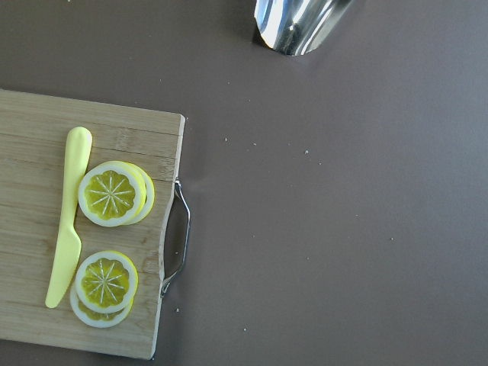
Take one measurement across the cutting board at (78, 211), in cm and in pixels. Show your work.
Real size ≈ 23.7 cm
Opposite edges: (61, 346), (92, 102)
Size in pixels = √((92 - 61)² + (346 - 102)²) = 246 px
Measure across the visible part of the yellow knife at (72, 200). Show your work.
Real size ≈ 16.8 cm
Opposite edges: (59, 302), (82, 127)
Size in pixels = √((82 - 59)² + (302 - 127)²) = 177 px
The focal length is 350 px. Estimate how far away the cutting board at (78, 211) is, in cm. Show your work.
Distance = focal length · real size / size in pixels = 350 · 23.7 / 246 = 33.7 cm
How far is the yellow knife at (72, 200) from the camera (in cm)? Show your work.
Distance = focal length · real size / size in pixels = 350 · 16.8 / 177 = 33.2 cm
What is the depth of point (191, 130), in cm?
35.0
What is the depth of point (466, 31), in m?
0.35
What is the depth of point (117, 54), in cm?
34.7
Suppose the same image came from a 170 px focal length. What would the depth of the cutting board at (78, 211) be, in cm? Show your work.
Distance = focal length · real size / size in pixels = 170 · 23.7 / 246 = 16.4 cm
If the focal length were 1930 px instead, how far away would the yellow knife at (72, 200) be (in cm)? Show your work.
Distance = focal length · real size / size in pixels = 1930 · 16.8 / 177 = 183.2 cm
